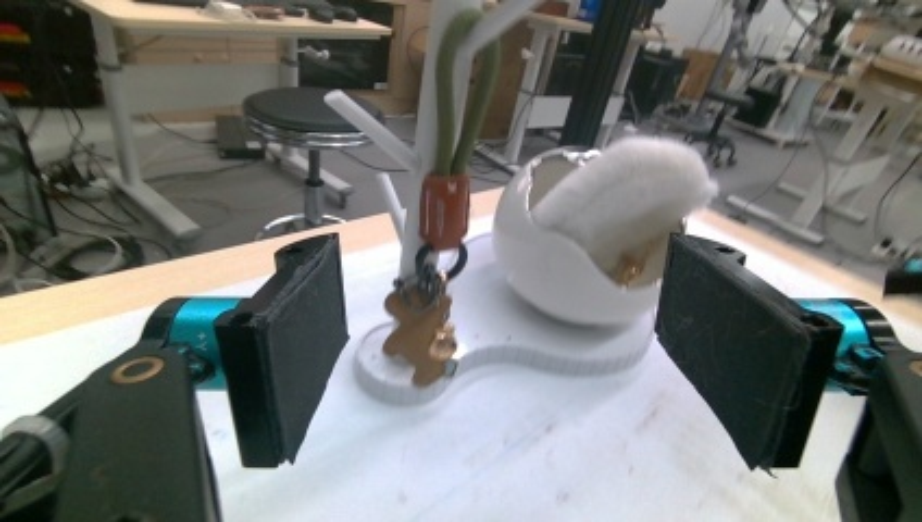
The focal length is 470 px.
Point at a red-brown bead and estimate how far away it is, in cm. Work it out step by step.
Pixel: (442, 207)
Endpoints: (420, 213), (468, 213)
Span in the image = 468 - 420 = 48 px
Physical span: about 2.2 cm
Depth = focal length * physical span / span in the image = 470 * 2.2 / 48 = 21.5 cm
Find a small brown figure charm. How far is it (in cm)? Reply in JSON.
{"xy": [420, 331], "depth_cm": 24.9}
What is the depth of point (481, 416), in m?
0.272
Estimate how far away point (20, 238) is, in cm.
123.3
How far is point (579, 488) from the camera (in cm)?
24.4
